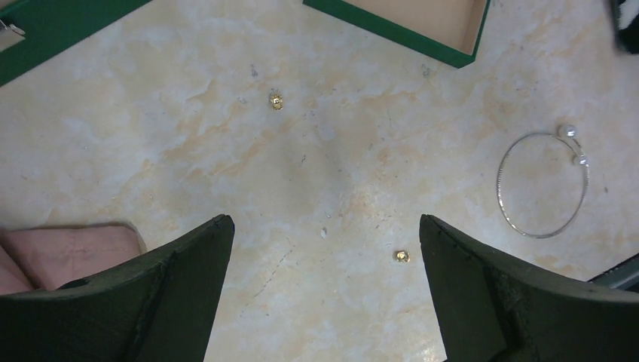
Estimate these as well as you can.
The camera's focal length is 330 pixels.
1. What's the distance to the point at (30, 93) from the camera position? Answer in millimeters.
228 millimeters.
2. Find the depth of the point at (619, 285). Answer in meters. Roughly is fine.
0.36 meters.
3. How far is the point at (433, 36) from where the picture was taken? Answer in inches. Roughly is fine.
12 inches.
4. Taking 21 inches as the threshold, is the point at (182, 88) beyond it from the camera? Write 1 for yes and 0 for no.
0
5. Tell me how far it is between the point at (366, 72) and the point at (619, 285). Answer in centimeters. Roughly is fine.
36 centimeters.
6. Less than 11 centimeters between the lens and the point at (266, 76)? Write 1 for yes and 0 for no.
0
